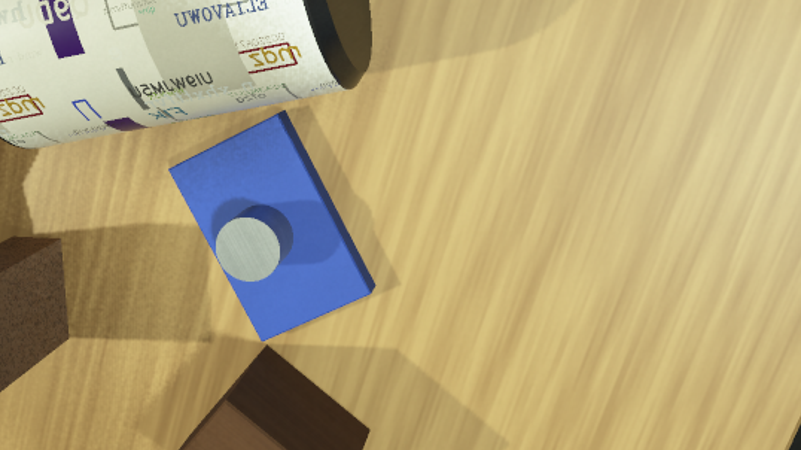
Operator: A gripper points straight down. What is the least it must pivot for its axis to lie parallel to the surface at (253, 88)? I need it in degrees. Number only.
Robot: 34
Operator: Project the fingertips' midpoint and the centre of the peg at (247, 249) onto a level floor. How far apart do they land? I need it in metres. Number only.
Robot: 0.075
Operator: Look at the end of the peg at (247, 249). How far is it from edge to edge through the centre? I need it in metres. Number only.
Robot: 0.021
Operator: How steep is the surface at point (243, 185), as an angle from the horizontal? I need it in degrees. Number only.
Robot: 0
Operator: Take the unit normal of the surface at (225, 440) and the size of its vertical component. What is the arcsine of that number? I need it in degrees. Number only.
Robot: 90
